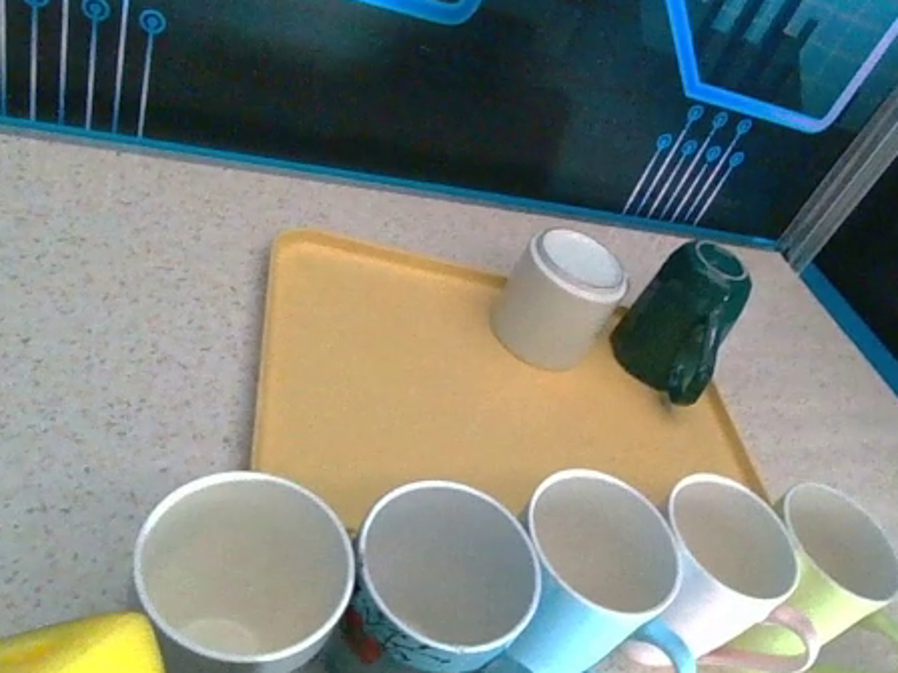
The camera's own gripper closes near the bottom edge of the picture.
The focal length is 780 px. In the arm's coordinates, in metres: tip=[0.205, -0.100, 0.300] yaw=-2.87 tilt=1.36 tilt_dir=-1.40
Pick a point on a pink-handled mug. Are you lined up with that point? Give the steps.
Pink-handled mug: pixel (740, 555)
Spot straight below the gripper: below the image
Gap right in the image ≈ 0.225 m
Gap up in the image ≈ 0.229 m
Image right, in the arm's axes = (cos(yaw), sin(yaw)) = (cos(-2.87), sin(-2.87)) = (-0.963, -0.268)
Image up, in the arm's axes = (-sin(yaw), cos(yaw)) = (0.268, -0.963)
Move = gap right · image right + gap up · image up = 0.225 · (-0.963, -0.268) + 0.229 · (0.268, -0.963) = (-0.155, -0.281) m
Target = tip + move = (0.205, -0.100) + (-0.155, -0.281) = (0.050, -0.381) m
Length of the move = √((-0.155)² + (-0.281)²) = 0.321 m
Lined up (within 0.02 m)? 0.321 ≥ 0.02, so no
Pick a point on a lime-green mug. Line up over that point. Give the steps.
Lime-green mug: pixel (834, 595)
Spot straight below the gripper: below the image
Gap right in the image ≈ 0.263 m
Gap up in the image ≈ 0.198 m
Image right, in the arm's axes = (cos(yaw), sin(yaw)) = (cos(-2.87), sin(-2.87)) = (-0.963, -0.268)
Image up, in the arm's axes = (-sin(yaw), cos(yaw)) = (0.268, -0.963)
Move = gap right · image right + gap up · image up = 0.263 · (-0.963, -0.268) + 0.198 · (0.268, -0.963) = (-0.200, -0.261) m
Target = tip + move = (0.205, -0.100) + (-0.200, -0.261) = (0.005, -0.361) m
Length of the move = √((-0.200)² + (-0.261)²) = 0.329 m
Lined up to begin with (within 0.02 m)? 0.329 ≥ 0.02, so no
